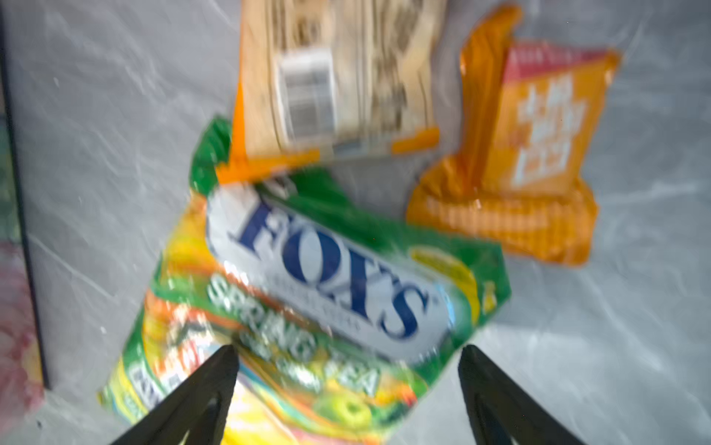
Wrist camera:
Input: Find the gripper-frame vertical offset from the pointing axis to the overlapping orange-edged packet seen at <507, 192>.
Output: up: 57 mm
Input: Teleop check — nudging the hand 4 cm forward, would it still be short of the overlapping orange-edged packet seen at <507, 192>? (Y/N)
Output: N
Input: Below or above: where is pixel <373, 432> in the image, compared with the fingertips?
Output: below
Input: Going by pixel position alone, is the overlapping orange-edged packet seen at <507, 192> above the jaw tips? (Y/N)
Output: Y
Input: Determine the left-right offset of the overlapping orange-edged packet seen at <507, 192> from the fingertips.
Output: right: 54 mm
